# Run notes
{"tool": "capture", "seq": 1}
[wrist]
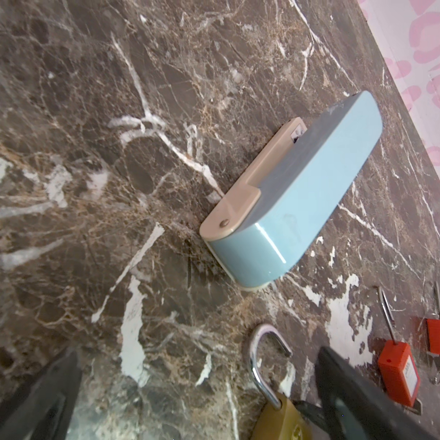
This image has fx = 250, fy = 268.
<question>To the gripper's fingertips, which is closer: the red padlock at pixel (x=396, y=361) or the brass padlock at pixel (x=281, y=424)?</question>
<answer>the brass padlock</answer>
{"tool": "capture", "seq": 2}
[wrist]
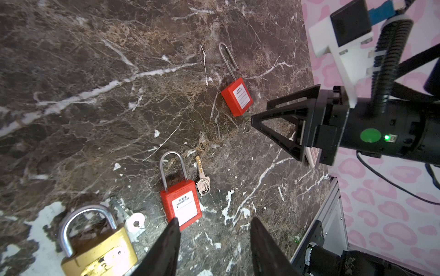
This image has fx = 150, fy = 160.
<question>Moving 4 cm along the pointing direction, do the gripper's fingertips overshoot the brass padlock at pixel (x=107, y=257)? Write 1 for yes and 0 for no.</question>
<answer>1</answer>
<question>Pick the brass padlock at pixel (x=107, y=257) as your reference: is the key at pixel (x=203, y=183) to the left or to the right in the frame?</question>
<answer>right</answer>
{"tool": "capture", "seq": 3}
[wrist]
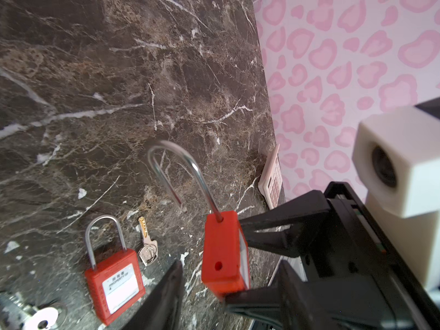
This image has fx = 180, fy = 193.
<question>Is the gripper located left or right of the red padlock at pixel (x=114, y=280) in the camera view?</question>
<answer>right</answer>
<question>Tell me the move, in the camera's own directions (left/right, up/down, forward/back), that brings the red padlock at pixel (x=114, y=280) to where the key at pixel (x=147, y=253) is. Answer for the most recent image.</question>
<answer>right 1.0 cm, then up 0.2 cm, then forward 4.5 cm</answer>
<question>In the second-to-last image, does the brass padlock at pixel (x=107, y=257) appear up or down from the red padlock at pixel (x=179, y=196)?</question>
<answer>down</answer>
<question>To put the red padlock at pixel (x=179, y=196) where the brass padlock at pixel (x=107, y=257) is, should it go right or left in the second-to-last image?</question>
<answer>left</answer>
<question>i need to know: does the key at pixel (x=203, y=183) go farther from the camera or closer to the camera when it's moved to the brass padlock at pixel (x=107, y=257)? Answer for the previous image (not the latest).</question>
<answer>closer</answer>
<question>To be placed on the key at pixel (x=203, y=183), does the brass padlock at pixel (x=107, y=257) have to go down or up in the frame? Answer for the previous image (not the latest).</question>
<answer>up</answer>
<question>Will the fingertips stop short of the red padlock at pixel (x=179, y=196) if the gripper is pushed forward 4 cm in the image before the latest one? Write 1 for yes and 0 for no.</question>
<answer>1</answer>
